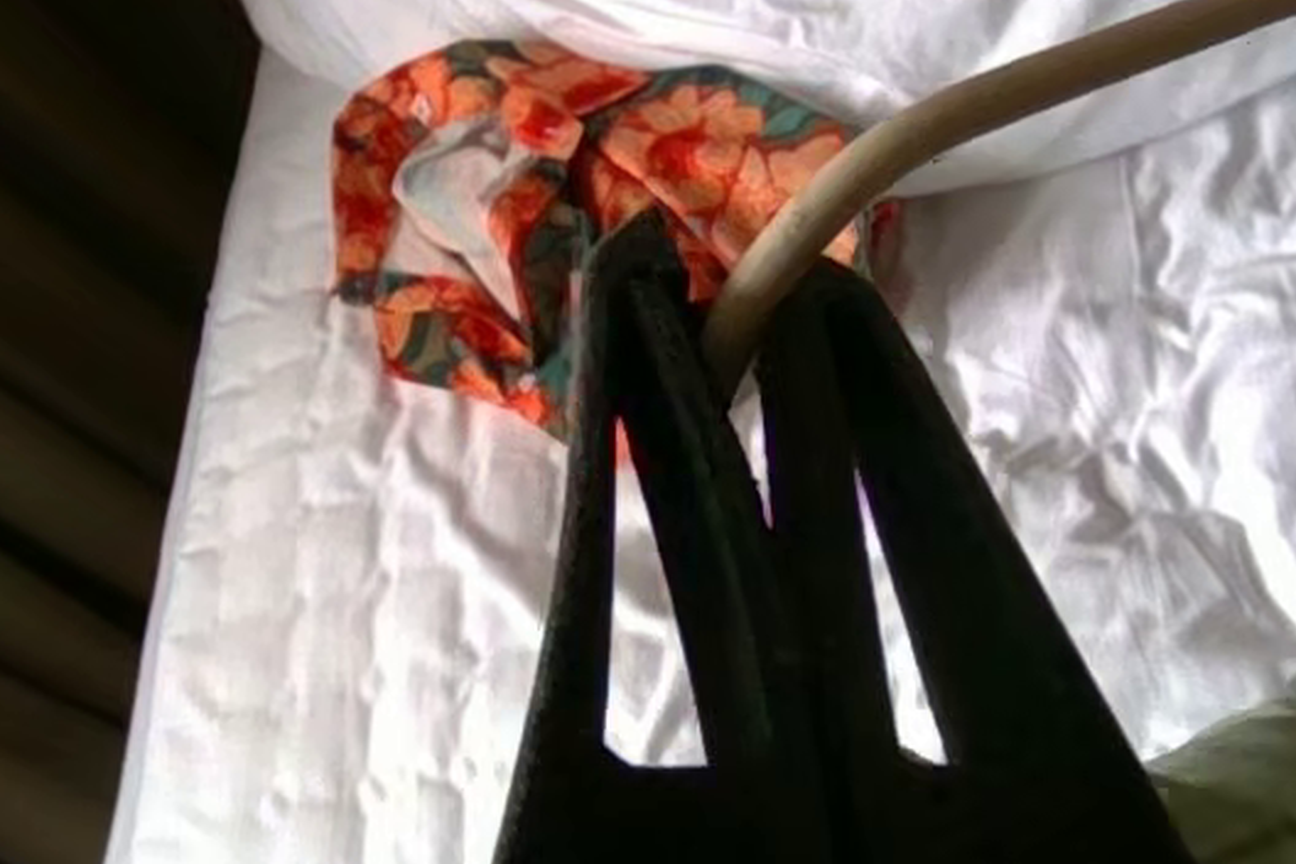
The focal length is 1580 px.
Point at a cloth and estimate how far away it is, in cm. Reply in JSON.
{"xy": [514, 143], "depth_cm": 96.6}
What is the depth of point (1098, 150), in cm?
87.9
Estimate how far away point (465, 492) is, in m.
0.987
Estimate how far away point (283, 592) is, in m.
1.017
